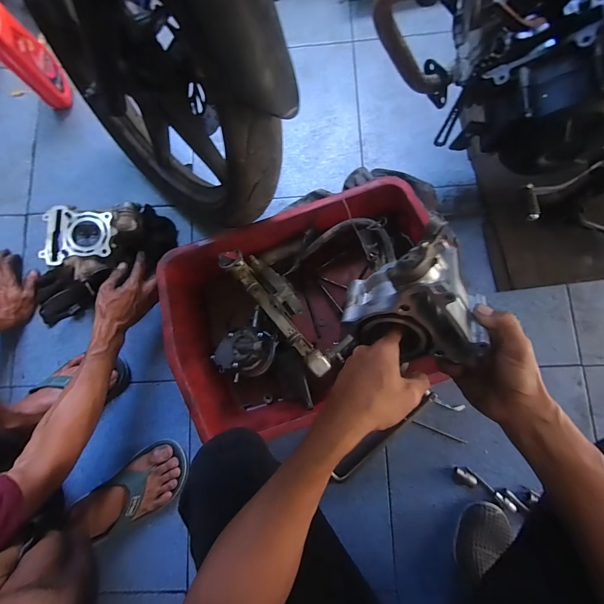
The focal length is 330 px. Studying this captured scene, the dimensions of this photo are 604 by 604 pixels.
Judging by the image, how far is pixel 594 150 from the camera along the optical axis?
0.40 meters

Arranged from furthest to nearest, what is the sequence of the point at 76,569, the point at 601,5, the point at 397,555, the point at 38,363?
the point at 38,363, the point at 397,555, the point at 76,569, the point at 601,5

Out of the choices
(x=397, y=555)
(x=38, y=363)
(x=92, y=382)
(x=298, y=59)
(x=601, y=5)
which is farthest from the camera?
(x=298, y=59)

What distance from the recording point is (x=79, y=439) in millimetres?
527

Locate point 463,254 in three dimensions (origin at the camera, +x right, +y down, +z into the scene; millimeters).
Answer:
(354, -103, 723)

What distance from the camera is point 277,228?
0.61 meters

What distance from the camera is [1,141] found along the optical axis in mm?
828

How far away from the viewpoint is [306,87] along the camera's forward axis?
2.645 feet

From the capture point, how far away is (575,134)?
0.38 m

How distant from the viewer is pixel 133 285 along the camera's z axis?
61.6cm

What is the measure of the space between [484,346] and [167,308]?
0.49 metres

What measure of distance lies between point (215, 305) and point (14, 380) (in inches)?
19.31

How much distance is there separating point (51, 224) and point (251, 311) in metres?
0.43

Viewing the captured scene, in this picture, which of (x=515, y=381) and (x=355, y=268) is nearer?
(x=515, y=381)

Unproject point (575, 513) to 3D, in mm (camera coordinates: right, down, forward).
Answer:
(256, 198, 309)

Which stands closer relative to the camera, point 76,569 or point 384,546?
point 76,569

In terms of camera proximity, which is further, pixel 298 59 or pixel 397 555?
pixel 298 59

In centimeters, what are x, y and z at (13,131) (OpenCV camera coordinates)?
(-73.4, -43.4, 83.7)

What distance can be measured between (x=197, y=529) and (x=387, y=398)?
0.28 metres

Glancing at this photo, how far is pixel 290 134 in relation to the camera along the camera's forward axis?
2.593ft

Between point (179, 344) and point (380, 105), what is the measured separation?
0.71 metres

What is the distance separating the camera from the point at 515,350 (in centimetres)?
32.1

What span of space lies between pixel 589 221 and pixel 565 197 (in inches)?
2.93
